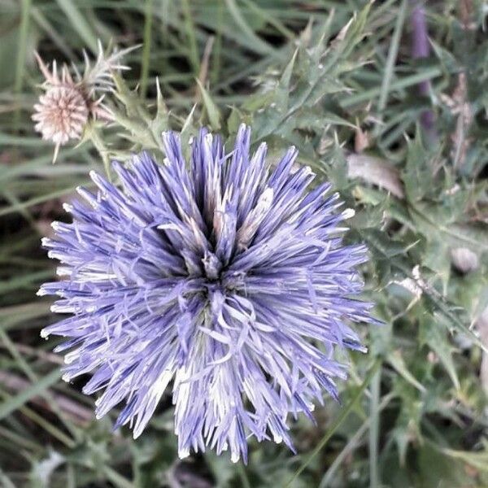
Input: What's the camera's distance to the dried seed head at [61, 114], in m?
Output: Approx. 0.163 m
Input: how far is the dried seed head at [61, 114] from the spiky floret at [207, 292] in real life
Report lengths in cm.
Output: Approx. 3.7 cm
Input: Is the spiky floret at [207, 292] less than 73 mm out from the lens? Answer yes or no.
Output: No
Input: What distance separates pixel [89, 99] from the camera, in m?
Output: Approx. 0.165 m
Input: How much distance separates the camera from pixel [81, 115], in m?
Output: Approx. 0.163 m
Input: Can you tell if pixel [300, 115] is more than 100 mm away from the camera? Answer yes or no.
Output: Yes
